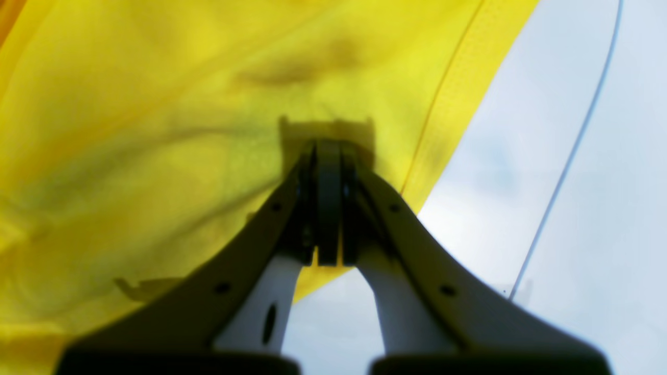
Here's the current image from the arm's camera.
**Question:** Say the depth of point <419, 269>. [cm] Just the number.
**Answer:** 6.3

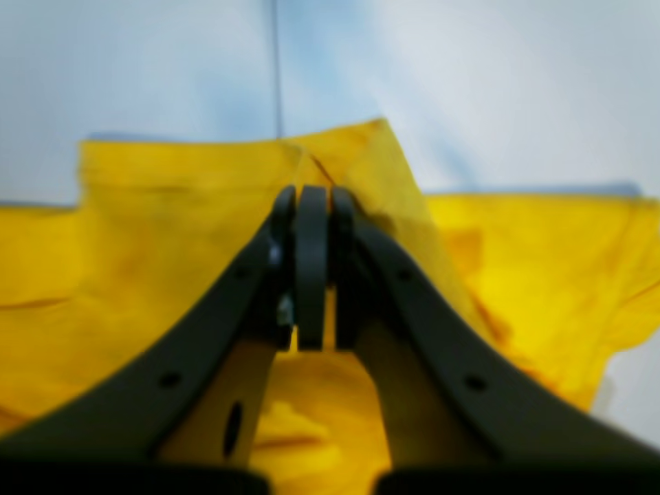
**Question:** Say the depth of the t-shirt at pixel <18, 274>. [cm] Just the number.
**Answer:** 16.6

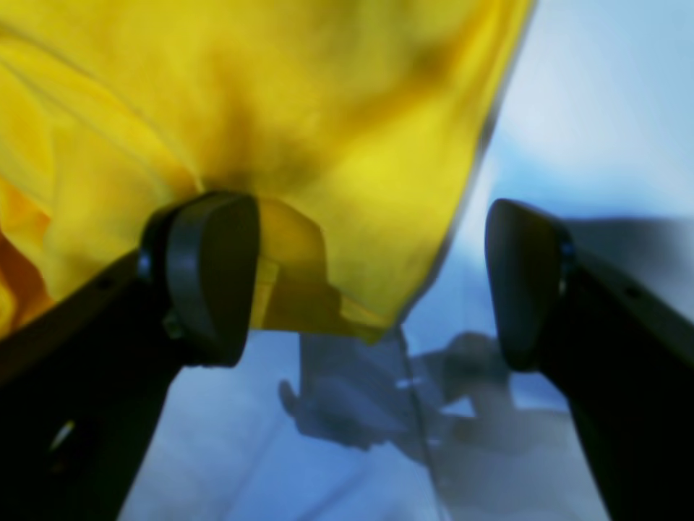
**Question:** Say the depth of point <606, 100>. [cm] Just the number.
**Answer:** 9.2

